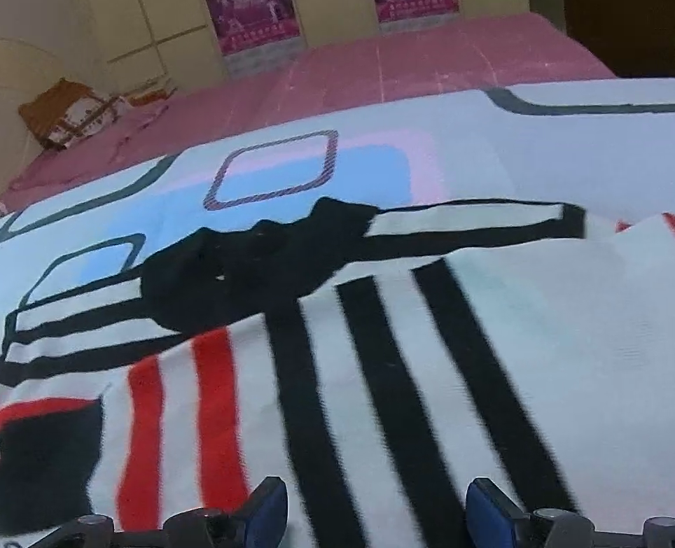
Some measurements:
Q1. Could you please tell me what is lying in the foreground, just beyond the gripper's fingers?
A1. It is a white knit garment with black and red stripes.

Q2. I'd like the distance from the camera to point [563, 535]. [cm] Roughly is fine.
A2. 8 centimeters

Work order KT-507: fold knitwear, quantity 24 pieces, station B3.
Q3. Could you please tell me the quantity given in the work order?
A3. 24 pieces

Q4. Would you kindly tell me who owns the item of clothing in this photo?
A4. I'm sorry, but the photo doesn't show who owns it, so I can't tell.

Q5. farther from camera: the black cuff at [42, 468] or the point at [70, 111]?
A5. The point at [70, 111]

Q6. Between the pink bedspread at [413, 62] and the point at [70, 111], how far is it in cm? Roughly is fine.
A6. 125 centimeters

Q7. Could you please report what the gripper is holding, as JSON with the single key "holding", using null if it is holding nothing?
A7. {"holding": null}

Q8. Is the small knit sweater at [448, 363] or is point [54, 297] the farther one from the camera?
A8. Point [54, 297]

